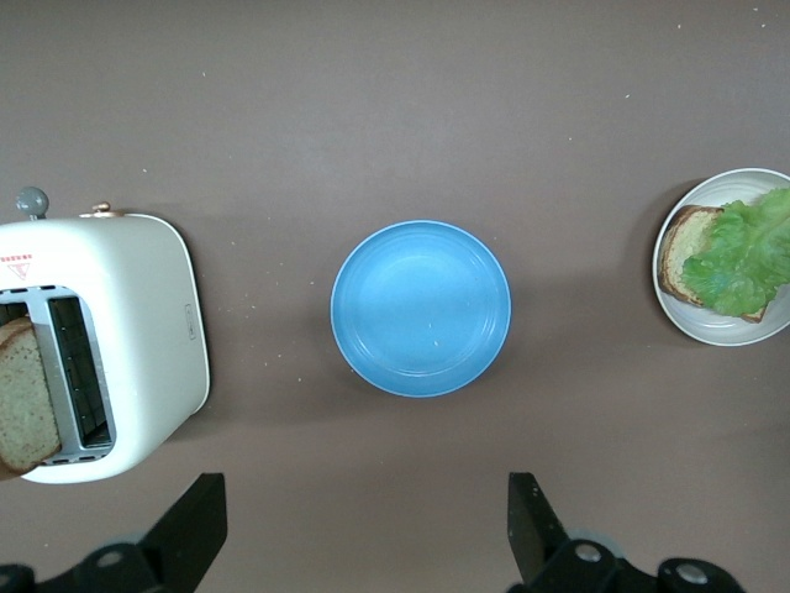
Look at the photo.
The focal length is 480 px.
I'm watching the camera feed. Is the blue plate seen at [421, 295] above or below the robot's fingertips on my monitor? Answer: above
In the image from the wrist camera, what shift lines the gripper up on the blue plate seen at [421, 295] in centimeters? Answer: right 3.5 cm and up 3.6 cm
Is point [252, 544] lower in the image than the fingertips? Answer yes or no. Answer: yes
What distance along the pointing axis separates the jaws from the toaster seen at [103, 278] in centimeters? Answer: approx. 21.8 cm
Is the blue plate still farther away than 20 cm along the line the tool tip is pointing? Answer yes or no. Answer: yes
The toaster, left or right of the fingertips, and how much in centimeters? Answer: left 22.5 cm
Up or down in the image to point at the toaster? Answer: up
